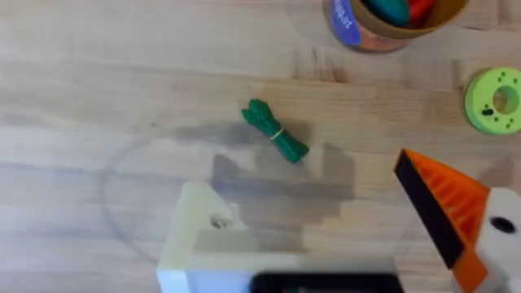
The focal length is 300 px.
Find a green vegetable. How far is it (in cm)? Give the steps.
Location: (275, 129)
Opposite edges: (248, 104), (303, 157)
Span in the image = √((303 - 248)² + (157 - 104)²) = 76 px
Real span ≈ 9.5 cm
Depth = focal length × real span / span in the image = 300 × 9.5 / 76 = 37.5 cm
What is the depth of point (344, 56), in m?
0.399
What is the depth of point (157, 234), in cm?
38.3
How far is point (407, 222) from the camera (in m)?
0.406
